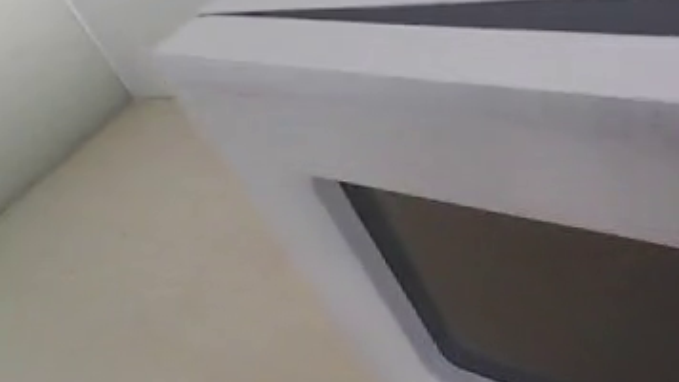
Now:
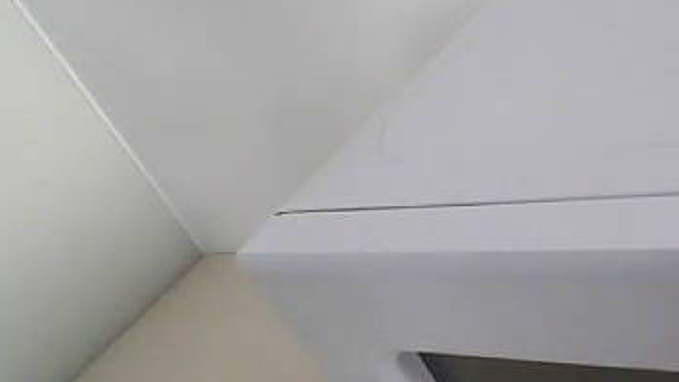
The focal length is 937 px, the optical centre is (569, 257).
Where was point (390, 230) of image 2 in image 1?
[304, 39]
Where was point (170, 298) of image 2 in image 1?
[96, 145]
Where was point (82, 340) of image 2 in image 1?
[3, 185]
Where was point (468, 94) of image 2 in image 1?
out of view
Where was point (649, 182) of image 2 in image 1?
out of view
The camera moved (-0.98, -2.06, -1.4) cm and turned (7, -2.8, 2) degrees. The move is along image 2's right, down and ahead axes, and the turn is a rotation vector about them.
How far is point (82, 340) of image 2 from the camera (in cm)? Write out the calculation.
Match in image 1: (3, 185)
Lens distortion: too large to triangulate
Depth: about 92.5 cm
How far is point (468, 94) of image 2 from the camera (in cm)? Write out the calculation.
Match in image 1: out of view, so can't triangulate
Depth: about 42.3 cm
